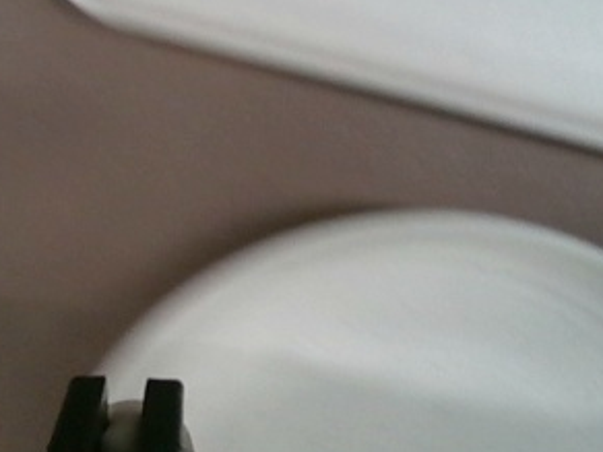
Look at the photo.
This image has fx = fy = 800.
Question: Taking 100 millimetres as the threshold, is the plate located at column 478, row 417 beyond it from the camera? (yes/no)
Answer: Yes.

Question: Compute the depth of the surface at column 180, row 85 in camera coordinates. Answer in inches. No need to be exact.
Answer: I'd say 8 inches.

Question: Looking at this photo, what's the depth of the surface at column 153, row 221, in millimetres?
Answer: Depth: 219 millimetres.

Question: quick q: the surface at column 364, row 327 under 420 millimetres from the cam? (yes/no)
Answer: Yes.

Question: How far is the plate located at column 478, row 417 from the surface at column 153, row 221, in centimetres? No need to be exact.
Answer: That's roughly 10 centimetres.

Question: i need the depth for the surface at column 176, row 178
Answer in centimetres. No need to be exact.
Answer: 22 centimetres, roughly.

